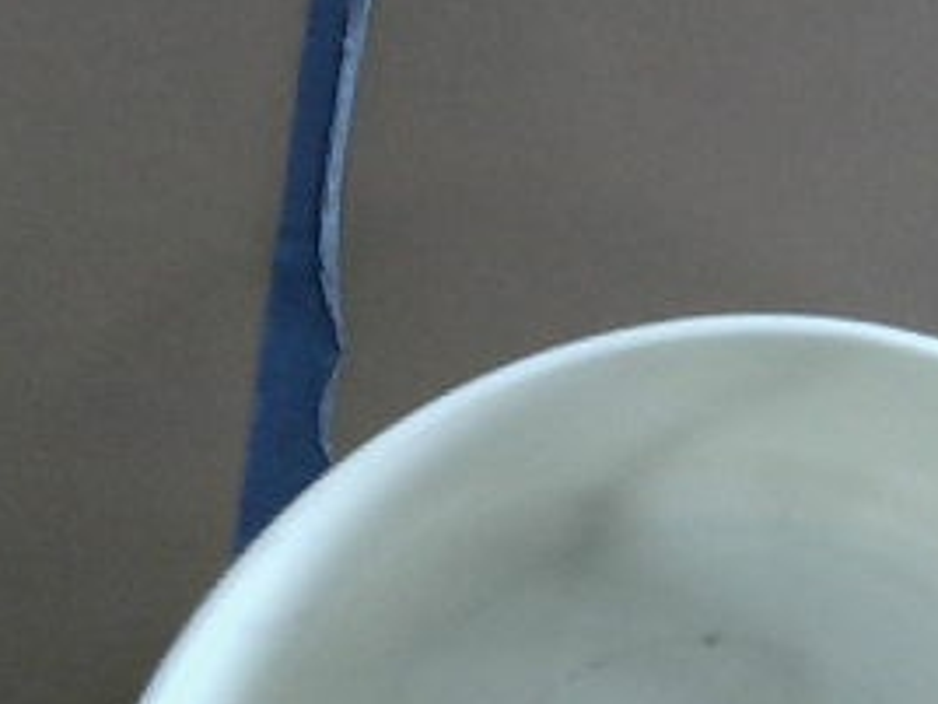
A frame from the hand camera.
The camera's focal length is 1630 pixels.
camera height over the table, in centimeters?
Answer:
Approximately 19.2 cm
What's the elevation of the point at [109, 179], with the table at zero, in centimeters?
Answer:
Approximately 0.0 cm
